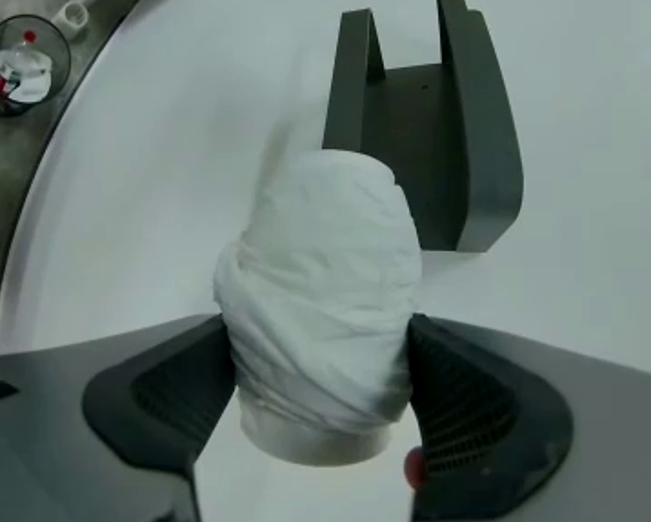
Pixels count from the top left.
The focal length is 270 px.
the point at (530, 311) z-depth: 15.3cm
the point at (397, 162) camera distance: 19.3cm
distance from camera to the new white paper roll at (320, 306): 8.3cm
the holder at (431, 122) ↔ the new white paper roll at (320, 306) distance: 17.9cm
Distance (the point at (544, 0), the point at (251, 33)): 38.3cm
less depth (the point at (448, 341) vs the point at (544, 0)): the point at (448, 341)
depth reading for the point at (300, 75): 24.8cm
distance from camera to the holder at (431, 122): 18.7cm
